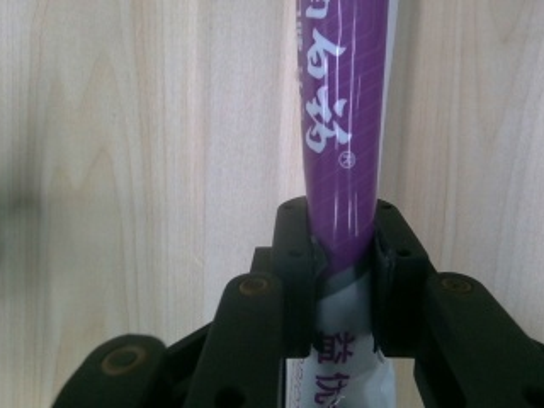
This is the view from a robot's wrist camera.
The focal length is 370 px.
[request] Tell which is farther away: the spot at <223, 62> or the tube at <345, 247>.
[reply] The spot at <223, 62>
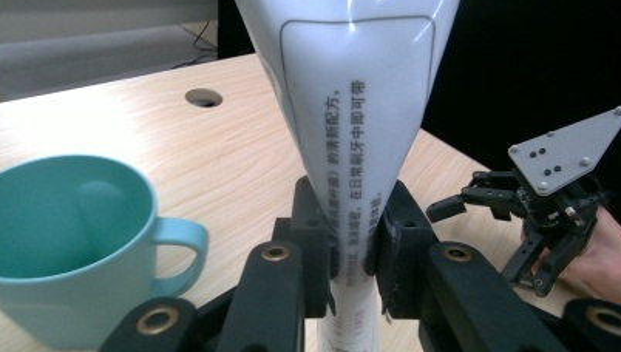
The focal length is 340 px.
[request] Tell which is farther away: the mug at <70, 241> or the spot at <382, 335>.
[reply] The spot at <382, 335>
